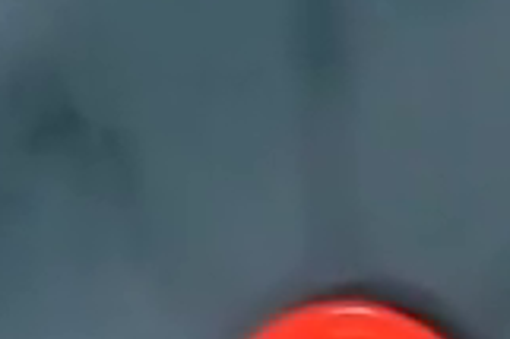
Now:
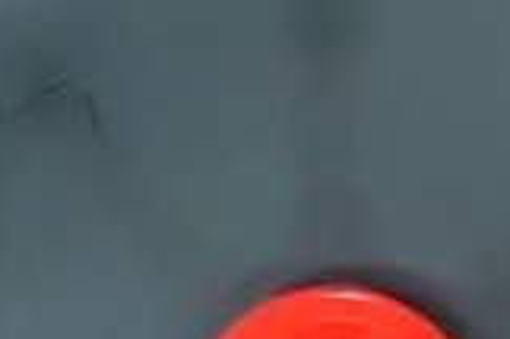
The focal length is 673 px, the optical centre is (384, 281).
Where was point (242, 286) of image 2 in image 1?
[257, 305]
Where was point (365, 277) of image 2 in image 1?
[373, 292]
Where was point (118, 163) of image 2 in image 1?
[135, 189]
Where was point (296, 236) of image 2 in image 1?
[307, 256]
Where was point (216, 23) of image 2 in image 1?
[225, 53]
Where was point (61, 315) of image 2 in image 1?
[83, 335]
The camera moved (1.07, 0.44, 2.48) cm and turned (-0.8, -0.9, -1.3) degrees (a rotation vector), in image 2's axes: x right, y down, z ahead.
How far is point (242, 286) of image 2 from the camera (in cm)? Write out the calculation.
Match in image 1: (257, 305)
Lens distortion: small
Corrected for the turn = (257, 305) rotated by (0.8, 0.9, 1.3) degrees = (268, 293)
Disparity in x = 268 - 242 = 26 px
Pixels from centre = 268 - 384 = -116 px
Depth = (focal length * move right - pixels from centre * move ahead) / disparity = (673 * 1.07 - (-116) * 2.48) / 26 = (720.11 - (-287.68)) / 26 = 1007.79 / 26 = 38.8 cm
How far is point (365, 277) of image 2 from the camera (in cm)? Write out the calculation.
Match in image 1: (373, 292)
Lens distortion: small
Corrected for the turn = (373, 292) rotated by (0.8, 0.9, 1.3) degrees = (383, 282)
Disparity in x = 383 - 365 = 18 px
Pixels from centre = 383 - 384 = -1 px
Depth = (focal length * move right - pixels from centre * move ahead) / disparity = (673 * 1.07 - (-1) * 2.48) / 18 = (720.11 - (-2.48)) / 18 = 722.59 / 18 = 40.1 cm
